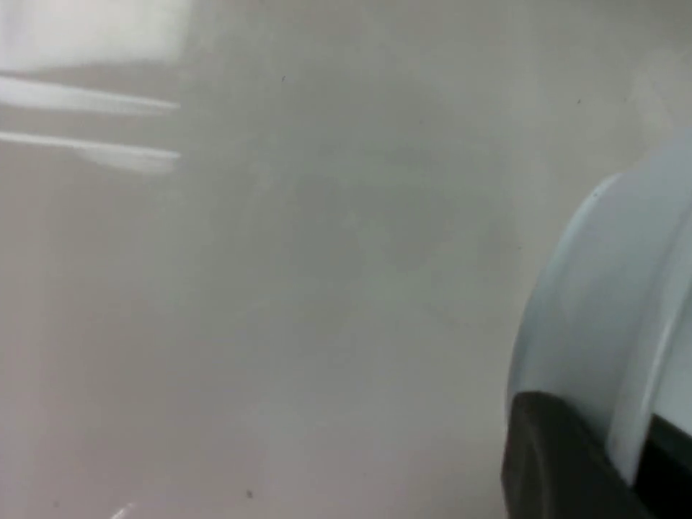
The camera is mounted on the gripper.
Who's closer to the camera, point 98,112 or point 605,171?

point 98,112

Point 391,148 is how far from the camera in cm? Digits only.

25.4

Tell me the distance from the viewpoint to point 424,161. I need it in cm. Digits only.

25.9

